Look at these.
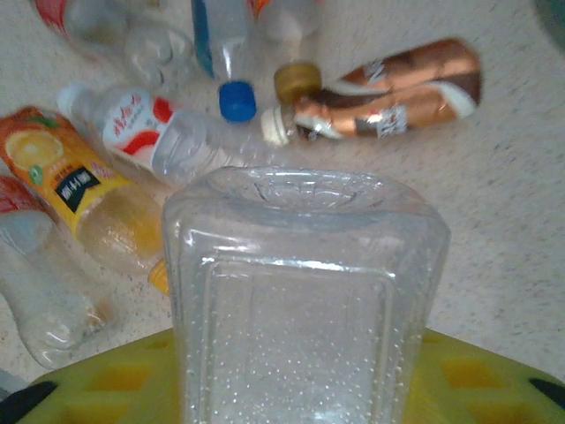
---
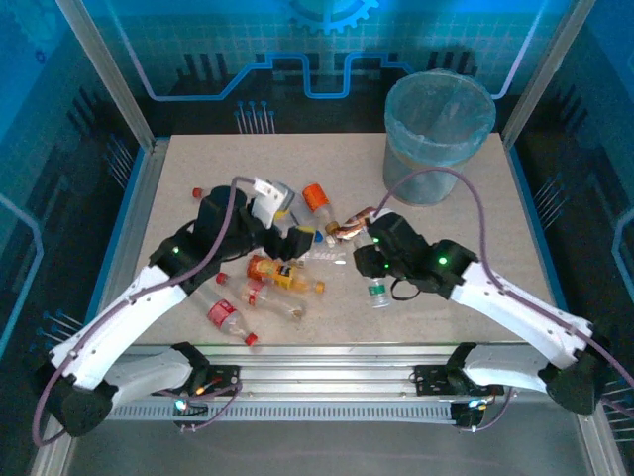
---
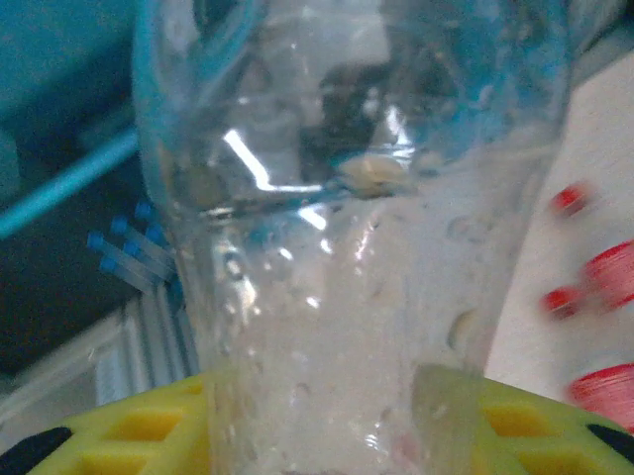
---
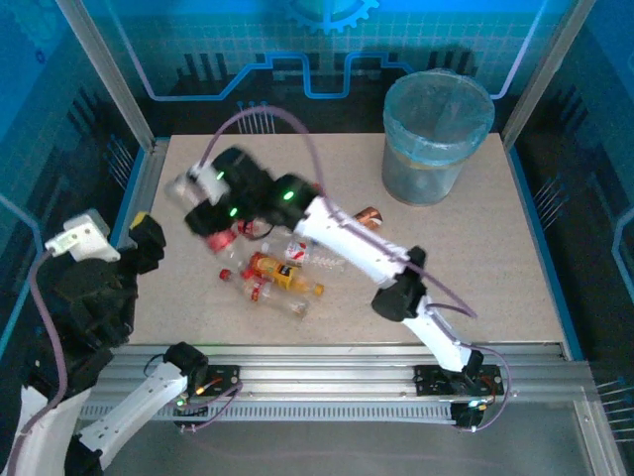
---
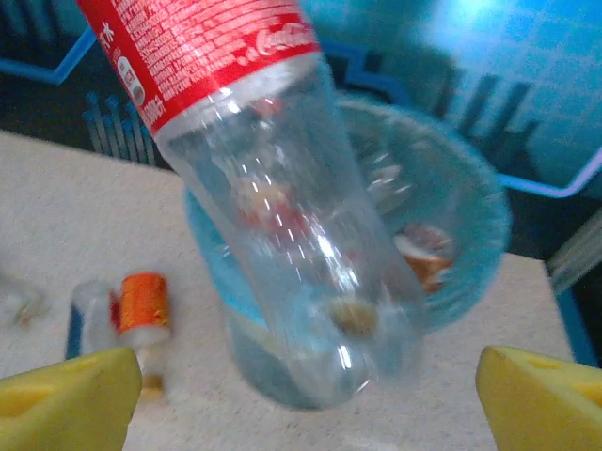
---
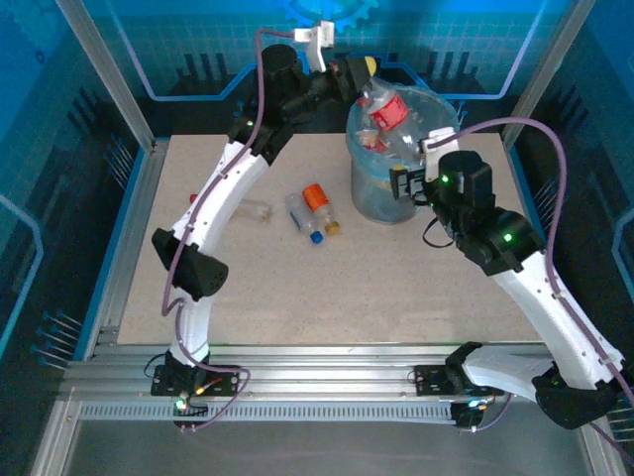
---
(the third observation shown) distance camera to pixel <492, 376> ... 0.36 m.
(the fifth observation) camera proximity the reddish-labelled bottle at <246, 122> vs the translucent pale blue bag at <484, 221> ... The reddish-labelled bottle.
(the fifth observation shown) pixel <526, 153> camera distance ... 0.54 m.
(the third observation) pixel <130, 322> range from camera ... 0.56 m.
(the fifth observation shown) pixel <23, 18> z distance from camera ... 0.55 m.
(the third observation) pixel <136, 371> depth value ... 0.51 m.
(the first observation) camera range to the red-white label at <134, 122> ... 0.26 m.
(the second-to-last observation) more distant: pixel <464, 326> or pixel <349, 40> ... Pixel <464, 326>.
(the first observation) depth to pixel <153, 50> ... 0.28 m.
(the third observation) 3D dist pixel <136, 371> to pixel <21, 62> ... 0.38 m.
